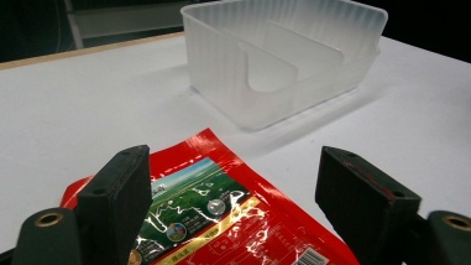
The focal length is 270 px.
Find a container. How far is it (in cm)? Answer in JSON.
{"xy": [309, 53], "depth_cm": 33.0}
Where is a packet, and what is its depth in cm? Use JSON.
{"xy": [229, 243], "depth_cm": 18.8}
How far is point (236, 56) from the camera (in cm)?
23.7
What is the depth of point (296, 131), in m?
0.29
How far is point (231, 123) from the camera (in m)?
0.30
